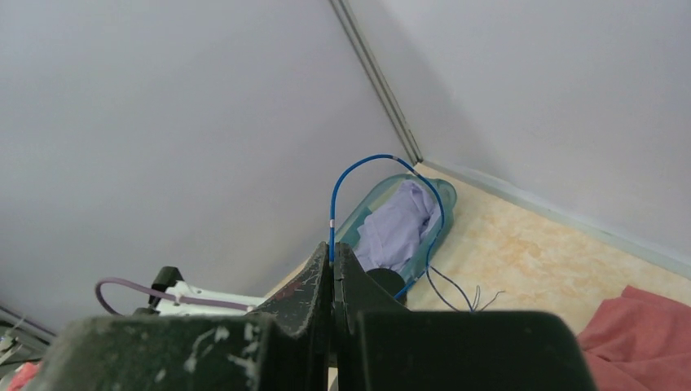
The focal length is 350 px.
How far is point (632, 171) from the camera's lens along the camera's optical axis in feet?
1.777

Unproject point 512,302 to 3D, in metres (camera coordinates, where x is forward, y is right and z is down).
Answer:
(0.645, 0.308, 0.193)

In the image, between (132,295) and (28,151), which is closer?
(28,151)

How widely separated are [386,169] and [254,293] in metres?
0.546

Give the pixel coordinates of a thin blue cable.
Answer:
[358, 163]

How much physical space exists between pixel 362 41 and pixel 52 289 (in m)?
0.942

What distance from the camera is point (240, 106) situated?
0.840m

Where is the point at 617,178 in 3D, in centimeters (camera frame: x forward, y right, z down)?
(57.3, 44.7, -3.1)

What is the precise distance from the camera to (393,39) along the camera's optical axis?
81.4cm

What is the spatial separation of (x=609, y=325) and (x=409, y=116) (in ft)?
2.245

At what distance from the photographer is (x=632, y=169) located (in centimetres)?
54.0

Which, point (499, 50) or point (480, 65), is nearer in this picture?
point (499, 50)

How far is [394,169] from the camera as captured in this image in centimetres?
111.3

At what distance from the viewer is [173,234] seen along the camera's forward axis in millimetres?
872

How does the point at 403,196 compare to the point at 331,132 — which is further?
the point at 331,132

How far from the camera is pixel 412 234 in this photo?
0.795 metres

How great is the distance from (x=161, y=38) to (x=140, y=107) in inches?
5.95

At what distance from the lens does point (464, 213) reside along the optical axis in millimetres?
852
